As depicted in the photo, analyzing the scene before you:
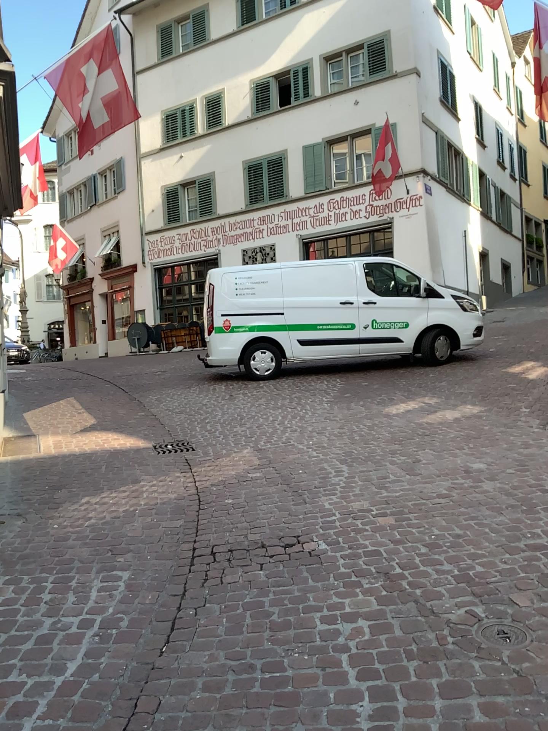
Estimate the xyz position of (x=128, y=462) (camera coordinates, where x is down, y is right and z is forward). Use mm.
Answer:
(814, -1204, 4965)

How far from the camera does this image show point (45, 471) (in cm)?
471

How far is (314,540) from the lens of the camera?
130 inches

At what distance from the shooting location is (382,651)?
2217 mm

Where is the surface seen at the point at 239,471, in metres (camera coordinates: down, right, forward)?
(0.84, -0.27, 4.69)

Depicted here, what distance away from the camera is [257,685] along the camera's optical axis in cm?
209

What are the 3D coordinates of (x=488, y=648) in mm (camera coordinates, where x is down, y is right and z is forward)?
(1022, 765, 2172)

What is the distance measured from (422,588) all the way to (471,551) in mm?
453

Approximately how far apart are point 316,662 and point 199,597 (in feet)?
2.49

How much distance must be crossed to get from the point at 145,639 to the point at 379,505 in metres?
1.74

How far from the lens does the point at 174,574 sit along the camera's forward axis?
301 centimetres

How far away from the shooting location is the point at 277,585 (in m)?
2.81

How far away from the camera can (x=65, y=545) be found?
3393 mm

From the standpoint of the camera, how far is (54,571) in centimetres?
309

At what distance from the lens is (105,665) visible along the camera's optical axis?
7.52ft

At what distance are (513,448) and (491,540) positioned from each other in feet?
5.71

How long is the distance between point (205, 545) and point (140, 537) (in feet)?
1.41
